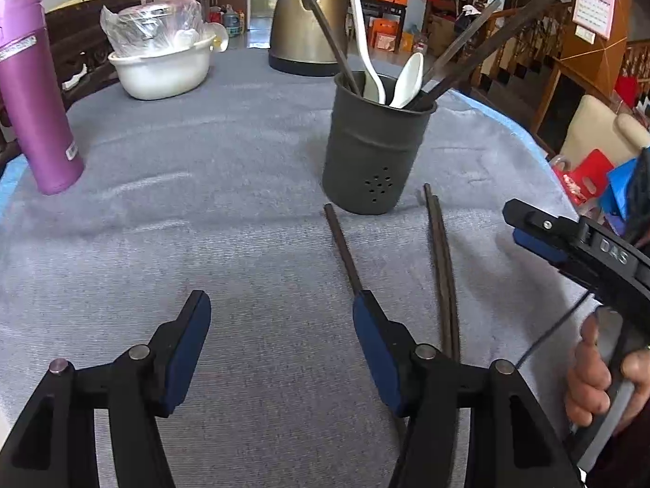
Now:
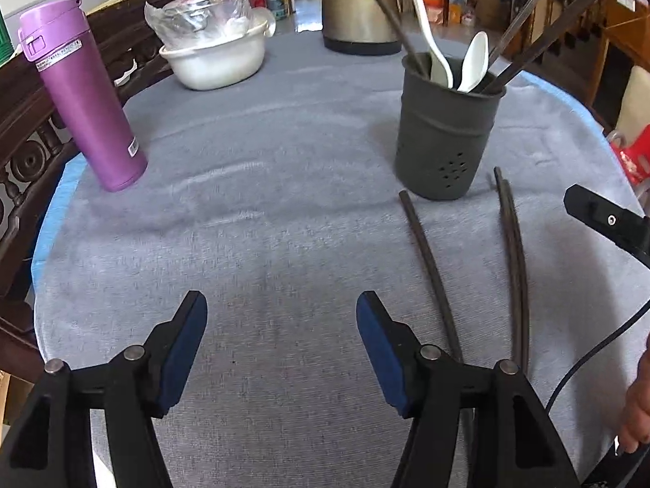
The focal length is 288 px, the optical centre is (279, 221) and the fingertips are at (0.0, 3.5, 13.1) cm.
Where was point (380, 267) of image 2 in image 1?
[302, 277]
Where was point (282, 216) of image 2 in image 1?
[206, 225]
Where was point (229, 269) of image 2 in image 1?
[153, 275]
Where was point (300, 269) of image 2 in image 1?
[222, 277]
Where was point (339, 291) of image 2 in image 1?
[259, 299]
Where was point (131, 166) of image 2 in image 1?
[68, 170]
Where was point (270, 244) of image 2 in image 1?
[194, 252]
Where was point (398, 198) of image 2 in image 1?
[323, 212]
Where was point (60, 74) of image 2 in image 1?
[13, 70]
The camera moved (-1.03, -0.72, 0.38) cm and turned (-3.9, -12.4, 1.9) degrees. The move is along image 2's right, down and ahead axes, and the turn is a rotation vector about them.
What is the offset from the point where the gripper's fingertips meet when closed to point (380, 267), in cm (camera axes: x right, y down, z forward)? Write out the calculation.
In image 1: (302, 277)
Lens distortion: too large to triangulate
Estimated depth ≈ 18.7 cm
Right of the camera ≈ 6.9 cm
Down from the camera ≈ 3.2 cm
Offset = (right, down, depth) - fingertips = (6.9, 3.2, 18.7) - (0.0, 3.5, 13.1) = (6.9, -0.3, 5.6) cm
Between the fingers? no
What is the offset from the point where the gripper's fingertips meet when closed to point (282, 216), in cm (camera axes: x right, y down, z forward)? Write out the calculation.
In image 1: (206, 225)
Lens distortion: too large to triangulate
Estimated depth ≈ 22.9 cm
Right of the camera = (x - centre x) * depth / focal length = (282 - 279) * 22.9 / 288 = 0.2 cm
Down from the camera = (y - centre y) * depth / focal length = (216 - 221) * 22.9 / 288 = -0.4 cm
Offset = (right, down, depth) - fingertips = (0.2, -0.4, 22.9) - (0.0, 3.5, 13.1) = (0.2, -3.9, 9.8) cm
Between the fingers? no
